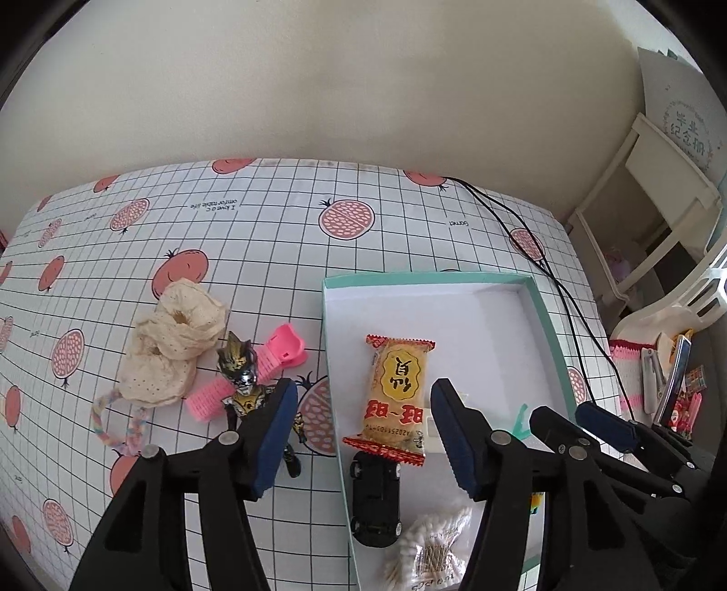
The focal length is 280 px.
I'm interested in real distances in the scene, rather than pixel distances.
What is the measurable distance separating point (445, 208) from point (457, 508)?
34.9 centimetres

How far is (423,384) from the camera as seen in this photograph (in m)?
0.197

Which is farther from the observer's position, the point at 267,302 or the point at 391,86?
the point at 391,86

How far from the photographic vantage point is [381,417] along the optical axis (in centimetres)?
17.8

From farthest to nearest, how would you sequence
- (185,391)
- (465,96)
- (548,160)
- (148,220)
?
(548,160), (465,96), (148,220), (185,391)

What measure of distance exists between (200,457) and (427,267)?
0.278 meters

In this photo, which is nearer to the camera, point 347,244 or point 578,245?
point 347,244

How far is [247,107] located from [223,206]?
0.194 m

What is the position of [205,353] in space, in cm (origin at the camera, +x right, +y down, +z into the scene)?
(-14.0, 3.6, 22.0)

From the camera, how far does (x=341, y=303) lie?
257 mm

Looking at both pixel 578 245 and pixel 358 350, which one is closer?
pixel 358 350

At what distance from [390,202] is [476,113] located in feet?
0.735

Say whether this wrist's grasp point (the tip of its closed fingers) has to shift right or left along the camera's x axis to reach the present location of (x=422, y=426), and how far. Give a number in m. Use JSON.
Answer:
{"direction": "right", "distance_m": 0.043}

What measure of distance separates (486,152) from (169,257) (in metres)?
0.502

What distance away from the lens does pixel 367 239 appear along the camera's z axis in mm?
305

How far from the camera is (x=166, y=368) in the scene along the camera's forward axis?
0.182 meters

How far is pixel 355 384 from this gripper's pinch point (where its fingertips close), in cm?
9.7

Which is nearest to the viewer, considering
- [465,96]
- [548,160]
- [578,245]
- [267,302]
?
[267,302]

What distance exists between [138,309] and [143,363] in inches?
3.93

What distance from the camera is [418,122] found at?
36.0cm

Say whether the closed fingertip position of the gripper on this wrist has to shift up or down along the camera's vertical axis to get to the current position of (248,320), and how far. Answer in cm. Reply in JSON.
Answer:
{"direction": "up", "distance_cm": 2.8}

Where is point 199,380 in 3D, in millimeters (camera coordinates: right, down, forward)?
(-141, 58, 208)

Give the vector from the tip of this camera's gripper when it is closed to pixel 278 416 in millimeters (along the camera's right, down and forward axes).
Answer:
(-29, 1, -42)

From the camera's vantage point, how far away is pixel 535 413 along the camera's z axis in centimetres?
13.8

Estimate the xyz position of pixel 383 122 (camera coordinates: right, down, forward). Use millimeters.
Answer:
(32, -300, 365)

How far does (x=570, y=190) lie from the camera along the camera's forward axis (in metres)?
0.414

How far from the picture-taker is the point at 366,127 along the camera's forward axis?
37.4cm
